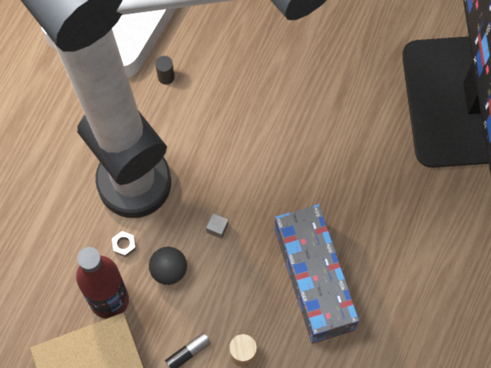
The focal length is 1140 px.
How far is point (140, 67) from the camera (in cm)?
183.5
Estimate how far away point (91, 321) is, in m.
1.70
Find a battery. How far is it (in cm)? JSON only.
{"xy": [188, 351], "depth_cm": 166.3}
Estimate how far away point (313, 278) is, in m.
1.65
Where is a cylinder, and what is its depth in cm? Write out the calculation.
Location: (242, 350)
Edges: (229, 350), (255, 350)
Span in pixels = 255 − 229 = 26 px
Real span ≈ 3.8 cm
Distance = focal length × real span / span in pixels = 1140 × 3.8 / 26 = 166.6 cm
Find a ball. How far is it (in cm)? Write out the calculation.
Location: (167, 265)
Edges: (149, 266), (186, 266)
Span in pixels = 186 − 149 = 37 px
Real span ≈ 5.6 cm
Distance = focal length × real span / span in pixels = 1140 × 5.6 / 37 = 172.5 cm
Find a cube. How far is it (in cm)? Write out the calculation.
Location: (217, 226)
Edges: (213, 235), (221, 217)
Span in pixels = √((221 − 213)² + (235 − 217)²) = 20 px
Real span ≈ 3.0 cm
Distance = focal length × real span / span in pixels = 1140 × 3.0 / 20 = 171.0 cm
